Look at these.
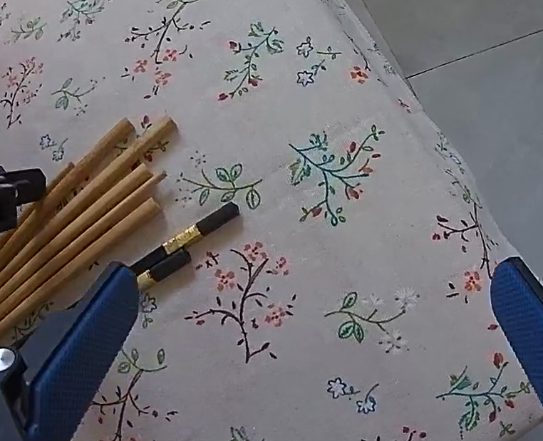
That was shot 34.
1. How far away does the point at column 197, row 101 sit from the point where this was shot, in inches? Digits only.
9.3
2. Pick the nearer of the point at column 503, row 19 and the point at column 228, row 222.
point at column 228, row 222
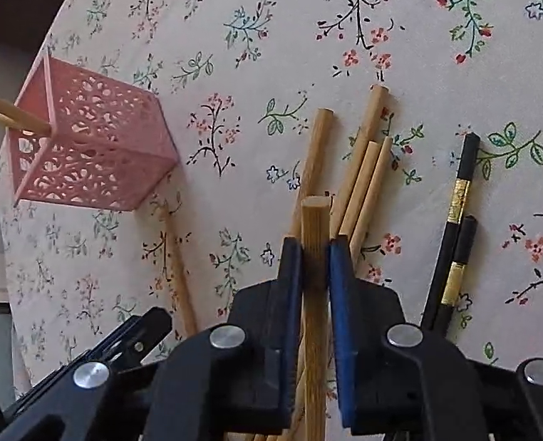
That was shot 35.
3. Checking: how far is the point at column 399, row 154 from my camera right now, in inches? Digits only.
8.2
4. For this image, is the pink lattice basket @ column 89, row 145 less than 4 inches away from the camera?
no
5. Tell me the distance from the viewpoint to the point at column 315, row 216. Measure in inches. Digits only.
4.5
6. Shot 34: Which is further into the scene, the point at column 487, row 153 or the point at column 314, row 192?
point at column 487, row 153
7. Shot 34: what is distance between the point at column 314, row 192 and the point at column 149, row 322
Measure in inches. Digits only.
4.2
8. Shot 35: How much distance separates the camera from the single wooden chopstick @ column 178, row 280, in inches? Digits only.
11.6
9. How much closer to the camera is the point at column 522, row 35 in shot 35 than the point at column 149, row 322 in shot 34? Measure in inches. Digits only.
1.7
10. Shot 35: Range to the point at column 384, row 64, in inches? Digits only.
8.4
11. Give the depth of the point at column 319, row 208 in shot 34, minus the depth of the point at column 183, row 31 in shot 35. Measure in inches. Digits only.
-4.1
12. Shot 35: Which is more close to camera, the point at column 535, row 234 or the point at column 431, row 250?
point at column 535, row 234
